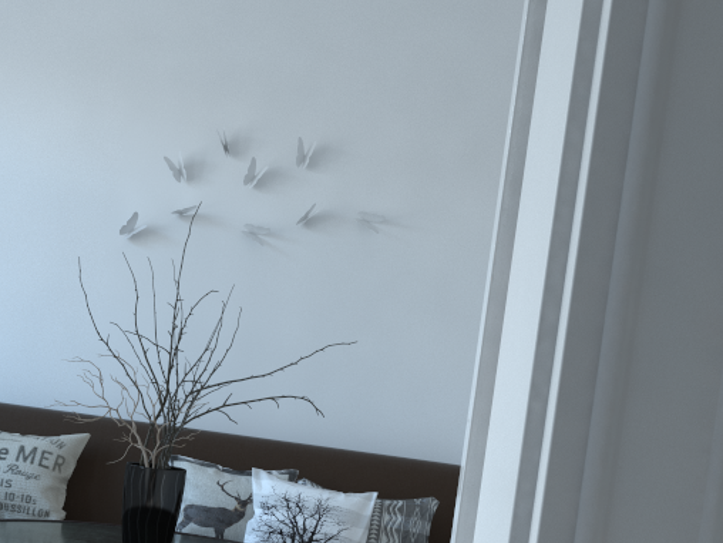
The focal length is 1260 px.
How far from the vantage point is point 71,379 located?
16.1ft

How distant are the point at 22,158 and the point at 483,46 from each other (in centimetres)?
186

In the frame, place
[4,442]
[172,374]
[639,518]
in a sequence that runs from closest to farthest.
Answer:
[639,518] → [4,442] → [172,374]

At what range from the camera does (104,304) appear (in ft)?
16.2

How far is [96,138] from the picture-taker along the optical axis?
5006 mm

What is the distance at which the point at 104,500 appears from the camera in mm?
4588

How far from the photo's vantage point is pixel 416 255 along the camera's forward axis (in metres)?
4.99

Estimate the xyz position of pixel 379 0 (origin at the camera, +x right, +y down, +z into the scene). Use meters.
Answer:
(0.06, -1.05, 5.08)

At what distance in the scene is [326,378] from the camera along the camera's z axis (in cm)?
494

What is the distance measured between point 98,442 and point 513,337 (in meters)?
3.76

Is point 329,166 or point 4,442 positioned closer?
point 4,442

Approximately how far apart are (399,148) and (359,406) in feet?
3.35

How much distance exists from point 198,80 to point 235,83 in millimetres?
146

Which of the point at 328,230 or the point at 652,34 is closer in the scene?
the point at 652,34

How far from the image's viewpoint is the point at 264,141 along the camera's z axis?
16.5 ft

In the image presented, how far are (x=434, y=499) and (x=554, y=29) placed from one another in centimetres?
358

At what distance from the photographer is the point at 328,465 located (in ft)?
15.3

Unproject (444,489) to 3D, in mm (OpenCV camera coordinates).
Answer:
(310, 809, 4658)

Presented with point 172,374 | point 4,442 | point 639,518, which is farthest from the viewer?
point 172,374

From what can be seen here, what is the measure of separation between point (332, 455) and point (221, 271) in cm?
86

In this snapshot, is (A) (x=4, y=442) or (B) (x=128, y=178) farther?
(B) (x=128, y=178)

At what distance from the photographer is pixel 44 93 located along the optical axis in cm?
502

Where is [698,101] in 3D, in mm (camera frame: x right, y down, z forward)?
(244, -121, 950)
